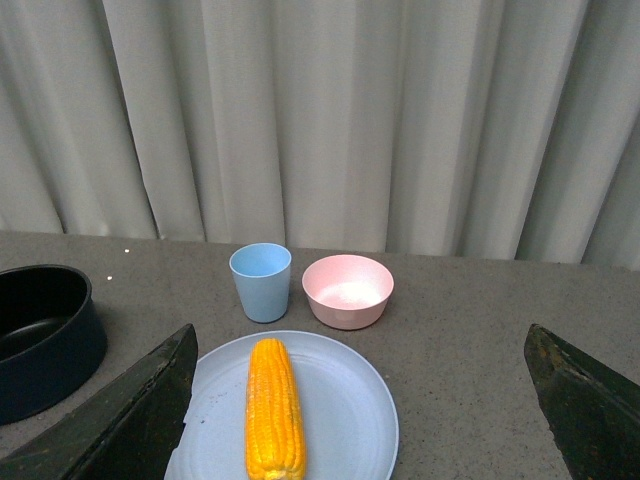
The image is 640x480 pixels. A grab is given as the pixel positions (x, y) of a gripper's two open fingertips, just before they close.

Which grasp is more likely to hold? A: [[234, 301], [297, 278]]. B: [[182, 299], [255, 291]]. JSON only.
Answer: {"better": "A", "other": "slips"}

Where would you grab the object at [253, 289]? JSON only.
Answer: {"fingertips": [[230, 297], [298, 284]]}

